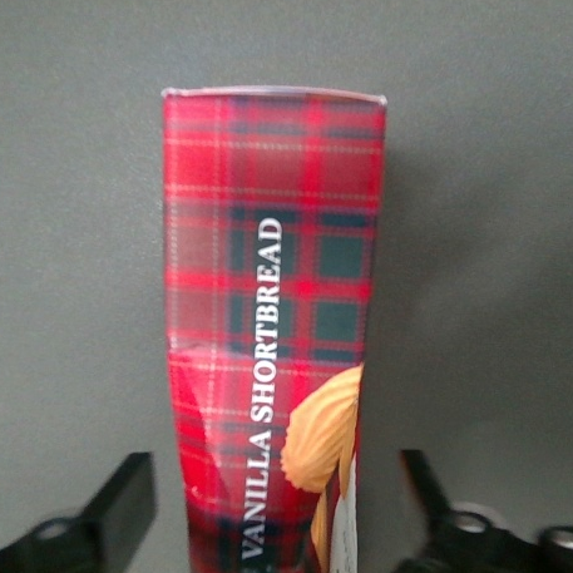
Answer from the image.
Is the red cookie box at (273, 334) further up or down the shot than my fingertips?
up

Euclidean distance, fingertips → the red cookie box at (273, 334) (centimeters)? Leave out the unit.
8.8

